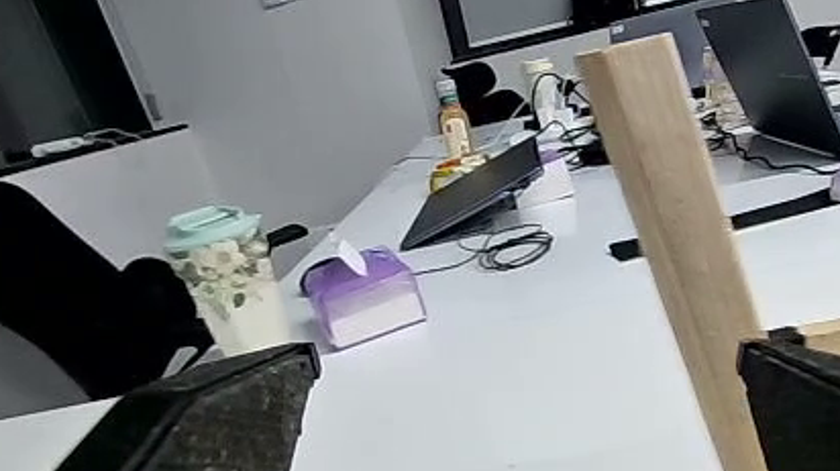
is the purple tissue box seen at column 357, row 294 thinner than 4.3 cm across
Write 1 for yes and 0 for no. 0
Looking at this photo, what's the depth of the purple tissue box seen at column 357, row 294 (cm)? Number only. 58
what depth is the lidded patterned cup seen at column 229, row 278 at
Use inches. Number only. 21
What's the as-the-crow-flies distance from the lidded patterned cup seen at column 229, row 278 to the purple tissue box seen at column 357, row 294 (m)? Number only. 0.11
